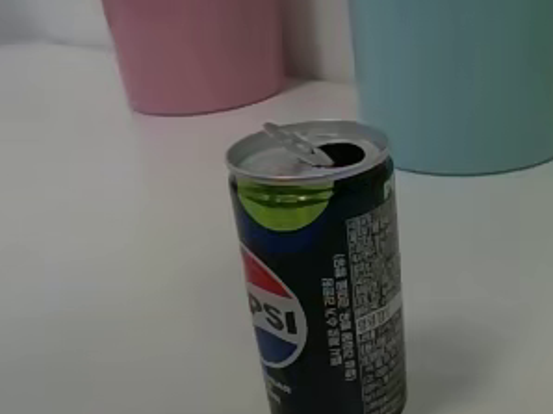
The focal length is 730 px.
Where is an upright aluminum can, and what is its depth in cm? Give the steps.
Location: (320, 283)
Endpoints: (245, 289), (400, 278)
Size in pixels = √((400 - 245)² + (289 - 278)²) = 155 px
Physical size ≈ 5.2 cm
Distance from the camera = focal length · physical size / size in pixels = 730 · 5.2 / 155 = 24.5 cm
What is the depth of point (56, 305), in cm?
36.6
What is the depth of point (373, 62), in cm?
46.8
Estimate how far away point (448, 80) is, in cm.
44.5
